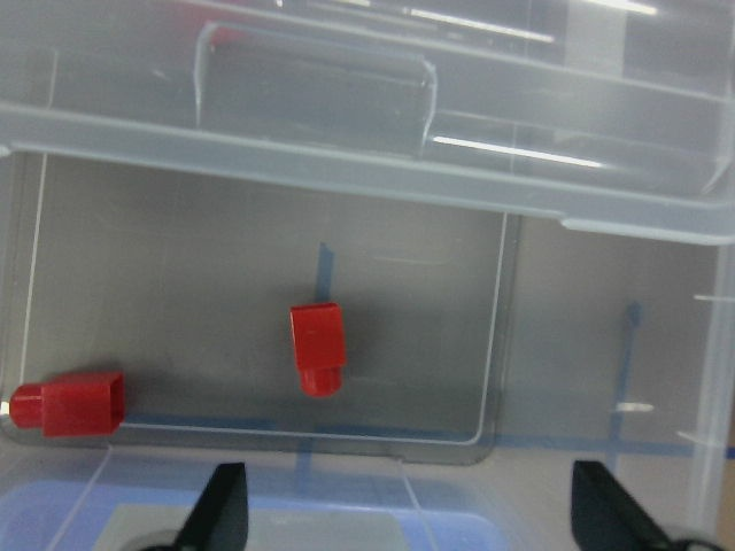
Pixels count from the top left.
(1) What's the camera's distance to the red block near 317,330?
Options: 0.467 meters | 0.328 meters
Solution: 0.328 meters
(2) which way to nudge the arm for the red block near 317,330, left or right
Options: right | left
Solution: left
